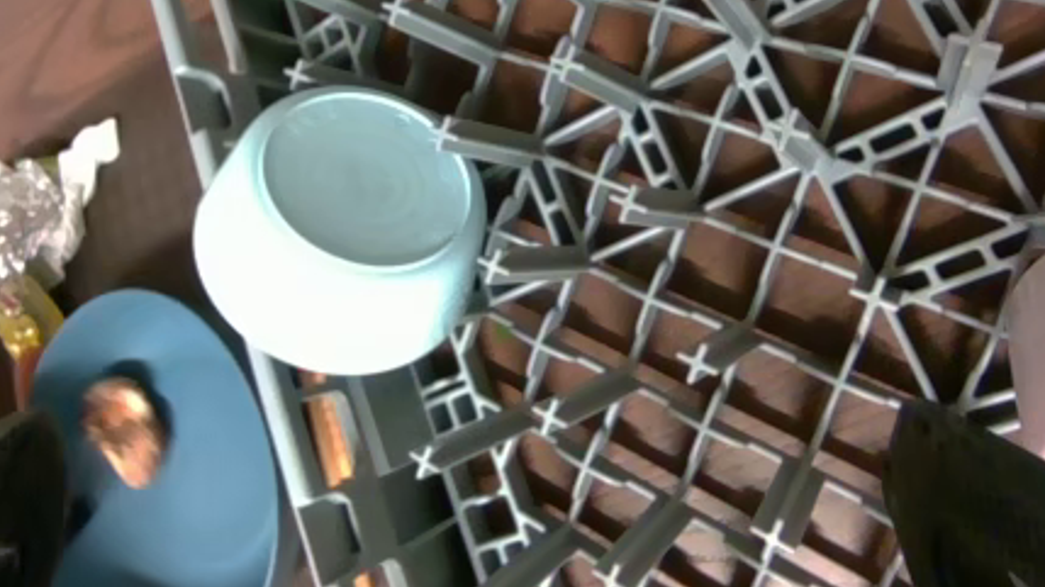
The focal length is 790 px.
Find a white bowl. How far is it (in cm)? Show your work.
Location: (342, 210)
Edges: (296, 363), (385, 95)
Apparent size = √((385 − 296)² + (363 − 95)²) = 282 px
Real size ≈ 11.1 cm
Distance from the camera = focal length × real size ÷ apparent size = 790 × 11.1 ÷ 282 = 31.1 cm
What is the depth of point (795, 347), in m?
0.303
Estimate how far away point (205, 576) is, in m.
0.446
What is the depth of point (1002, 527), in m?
0.074
